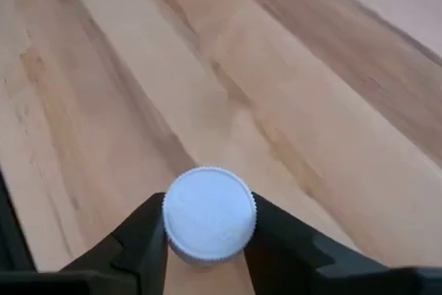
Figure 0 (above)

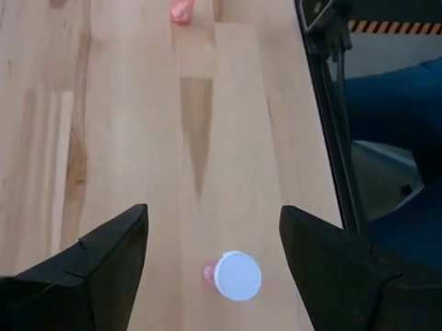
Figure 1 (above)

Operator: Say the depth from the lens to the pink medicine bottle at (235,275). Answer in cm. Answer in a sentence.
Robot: It's about 17.8 cm away.
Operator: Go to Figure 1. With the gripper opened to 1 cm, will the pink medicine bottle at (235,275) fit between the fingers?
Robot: No.
